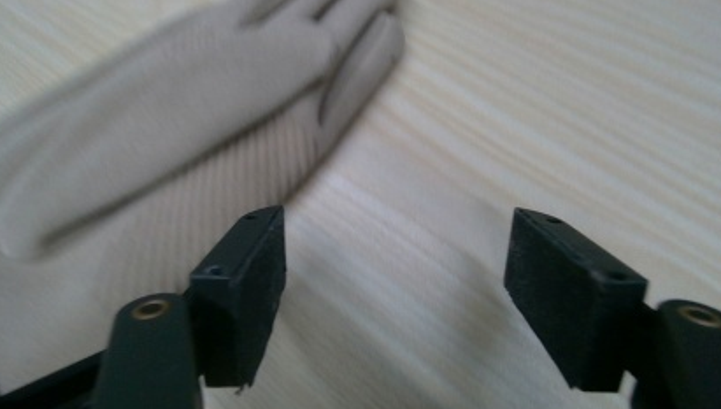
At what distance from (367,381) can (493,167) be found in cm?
8.1

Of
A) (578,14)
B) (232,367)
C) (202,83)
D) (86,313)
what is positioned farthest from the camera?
(578,14)

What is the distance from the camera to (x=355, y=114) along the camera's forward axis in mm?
140

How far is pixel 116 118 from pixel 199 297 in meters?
0.10

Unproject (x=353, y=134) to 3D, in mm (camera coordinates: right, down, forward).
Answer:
(-2, -25, 136)

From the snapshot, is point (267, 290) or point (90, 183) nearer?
point (267, 290)

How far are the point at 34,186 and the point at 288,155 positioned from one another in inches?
3.17

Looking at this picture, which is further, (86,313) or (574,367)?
(86,313)

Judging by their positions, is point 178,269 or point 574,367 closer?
point 574,367

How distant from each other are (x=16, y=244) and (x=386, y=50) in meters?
0.14

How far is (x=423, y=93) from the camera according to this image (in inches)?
5.73

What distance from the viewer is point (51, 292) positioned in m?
0.11

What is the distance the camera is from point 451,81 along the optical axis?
14.9cm

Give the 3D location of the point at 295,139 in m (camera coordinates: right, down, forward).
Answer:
(-0.022, -0.022, 0.132)

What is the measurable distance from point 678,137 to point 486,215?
0.270 ft

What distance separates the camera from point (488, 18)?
0.17m

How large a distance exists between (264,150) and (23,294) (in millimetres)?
79

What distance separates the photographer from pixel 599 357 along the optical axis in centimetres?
6.8

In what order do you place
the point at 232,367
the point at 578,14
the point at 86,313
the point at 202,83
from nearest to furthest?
the point at 232,367
the point at 86,313
the point at 202,83
the point at 578,14

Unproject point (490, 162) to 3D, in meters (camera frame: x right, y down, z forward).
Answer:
(0.046, -0.015, 0.134)

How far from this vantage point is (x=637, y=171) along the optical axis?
0.440 ft

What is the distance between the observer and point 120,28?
0.15 metres

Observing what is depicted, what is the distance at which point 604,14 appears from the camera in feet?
0.55
